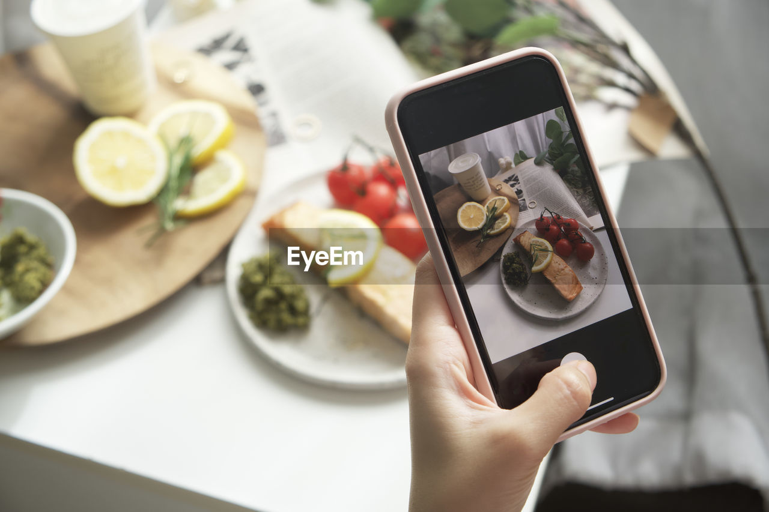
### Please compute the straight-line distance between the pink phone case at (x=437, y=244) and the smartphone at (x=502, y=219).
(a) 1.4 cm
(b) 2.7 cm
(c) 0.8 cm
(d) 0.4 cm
b

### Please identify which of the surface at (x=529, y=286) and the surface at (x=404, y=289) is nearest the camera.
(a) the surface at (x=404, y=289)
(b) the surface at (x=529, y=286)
b

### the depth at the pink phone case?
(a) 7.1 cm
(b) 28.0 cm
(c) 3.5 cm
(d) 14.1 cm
b

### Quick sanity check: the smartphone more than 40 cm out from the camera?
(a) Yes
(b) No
b

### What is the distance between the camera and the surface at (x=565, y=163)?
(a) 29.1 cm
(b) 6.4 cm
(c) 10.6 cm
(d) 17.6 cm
a

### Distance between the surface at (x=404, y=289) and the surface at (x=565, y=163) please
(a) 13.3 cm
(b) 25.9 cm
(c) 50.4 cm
a

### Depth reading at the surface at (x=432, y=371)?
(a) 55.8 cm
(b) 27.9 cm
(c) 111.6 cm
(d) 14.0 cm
b

